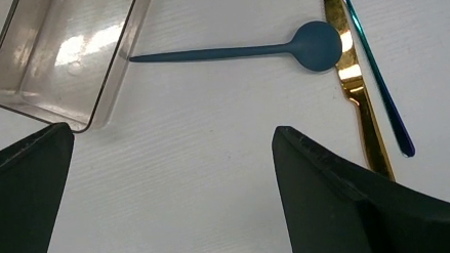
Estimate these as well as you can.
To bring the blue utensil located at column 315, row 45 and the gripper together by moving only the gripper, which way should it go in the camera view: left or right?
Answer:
right
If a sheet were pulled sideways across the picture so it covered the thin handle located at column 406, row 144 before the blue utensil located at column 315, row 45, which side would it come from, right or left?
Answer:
right
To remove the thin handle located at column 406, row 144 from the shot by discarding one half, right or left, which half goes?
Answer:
right
